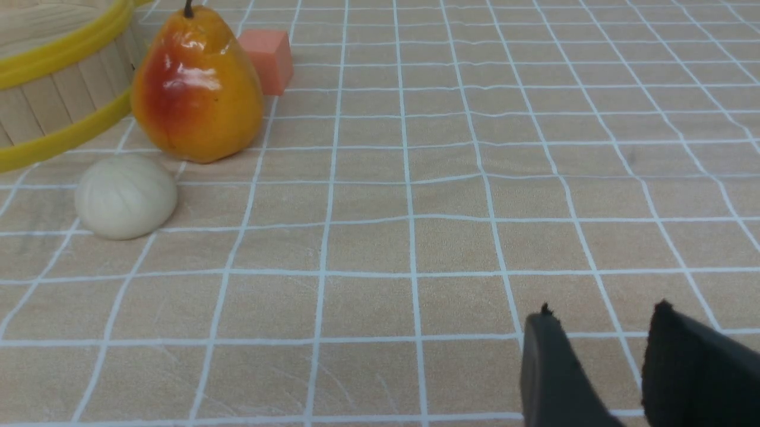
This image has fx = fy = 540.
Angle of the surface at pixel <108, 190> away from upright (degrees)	57
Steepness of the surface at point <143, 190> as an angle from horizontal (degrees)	44
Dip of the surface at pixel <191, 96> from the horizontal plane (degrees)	64
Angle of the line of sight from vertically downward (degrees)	48
